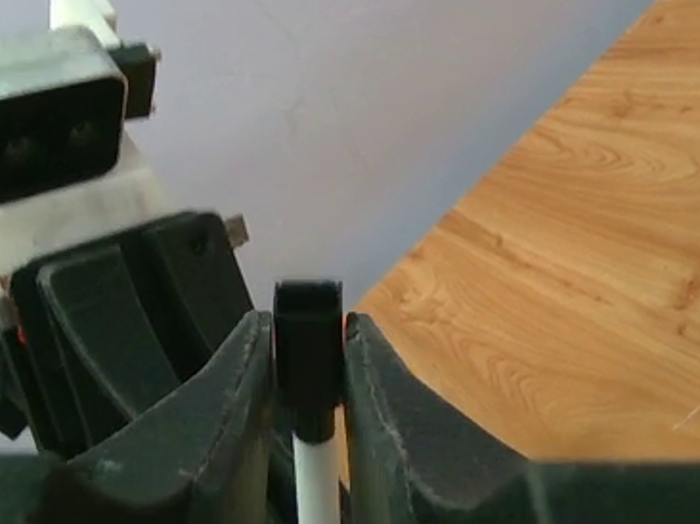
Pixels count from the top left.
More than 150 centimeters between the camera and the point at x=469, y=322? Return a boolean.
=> False
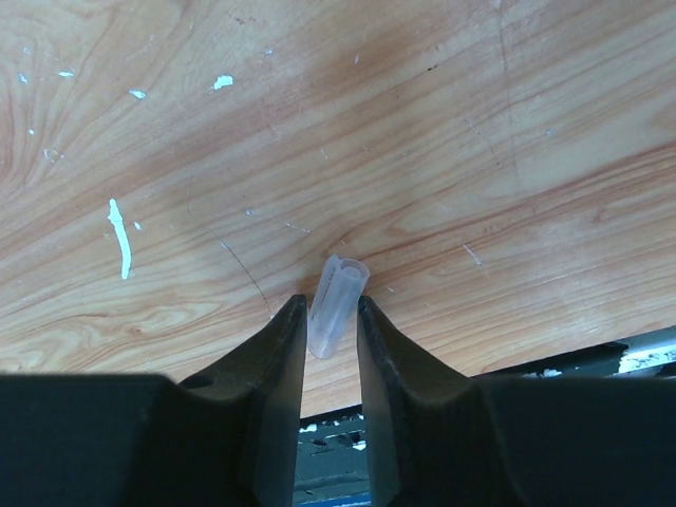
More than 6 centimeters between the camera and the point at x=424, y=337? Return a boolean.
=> True
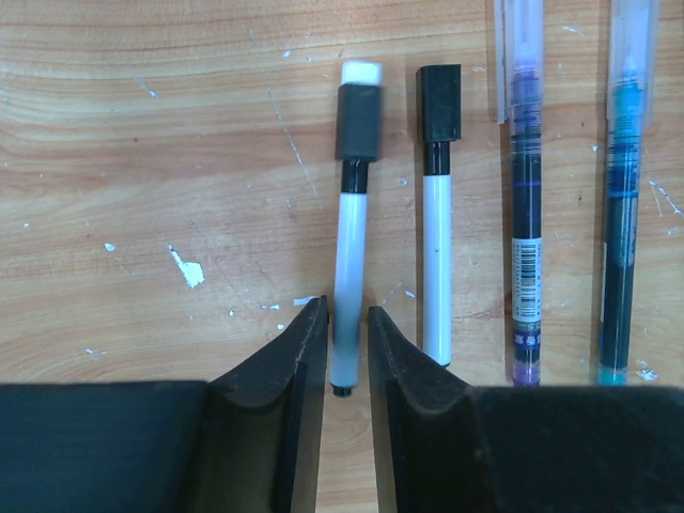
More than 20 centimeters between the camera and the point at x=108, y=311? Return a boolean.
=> False
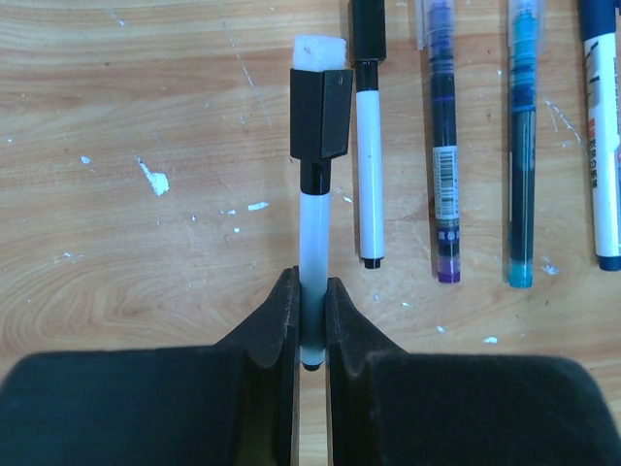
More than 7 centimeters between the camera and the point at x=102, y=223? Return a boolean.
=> True
